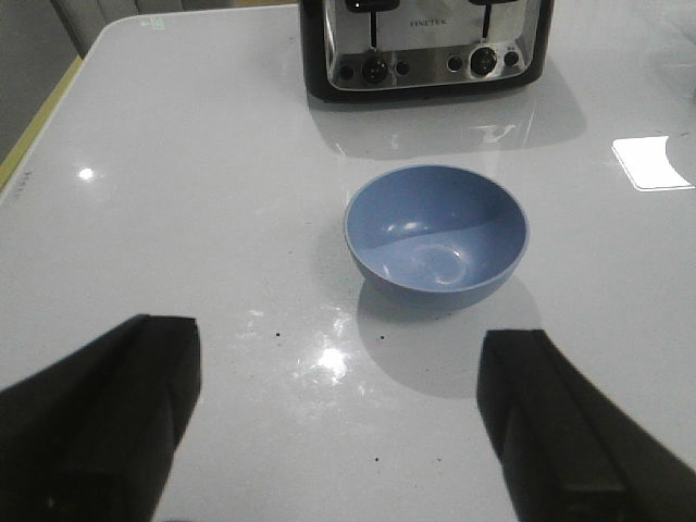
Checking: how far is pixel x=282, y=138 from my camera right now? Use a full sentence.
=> The range from the camera to pixel x=282, y=138 is 57.4 cm.
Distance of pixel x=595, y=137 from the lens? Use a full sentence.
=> The photo places pixel x=595, y=137 at a depth of 53.7 cm.
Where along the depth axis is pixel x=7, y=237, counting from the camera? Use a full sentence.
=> The distance between the lens and pixel x=7, y=237 is 49.3 cm.
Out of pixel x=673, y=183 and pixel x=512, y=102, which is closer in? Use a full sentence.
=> Measured from the camera, the closer of pixel x=673, y=183 and pixel x=512, y=102 is pixel x=673, y=183.
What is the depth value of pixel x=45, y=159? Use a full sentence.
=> The distance from the camera to pixel x=45, y=159 is 57.5 cm.
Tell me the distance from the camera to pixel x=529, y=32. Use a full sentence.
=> Pixel x=529, y=32 lies at roughly 54.8 cm from the camera.
